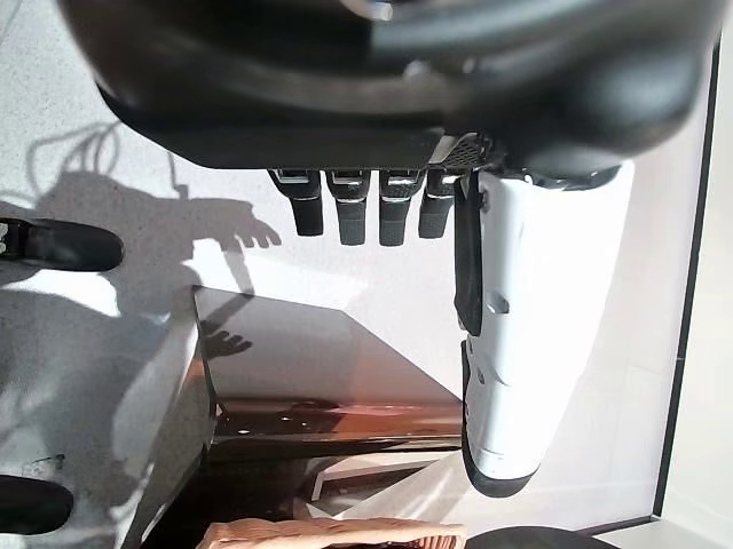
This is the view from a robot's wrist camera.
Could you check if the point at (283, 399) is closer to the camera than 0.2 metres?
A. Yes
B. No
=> B
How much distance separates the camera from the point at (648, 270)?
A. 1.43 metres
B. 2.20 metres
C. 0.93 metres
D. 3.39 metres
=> A
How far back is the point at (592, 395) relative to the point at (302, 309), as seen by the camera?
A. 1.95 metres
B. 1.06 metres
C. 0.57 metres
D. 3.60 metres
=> C
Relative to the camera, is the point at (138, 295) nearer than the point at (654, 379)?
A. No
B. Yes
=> B
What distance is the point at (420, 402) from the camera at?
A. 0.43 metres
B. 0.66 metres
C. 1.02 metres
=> A
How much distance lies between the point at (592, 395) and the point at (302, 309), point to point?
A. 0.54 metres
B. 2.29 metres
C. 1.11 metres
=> C
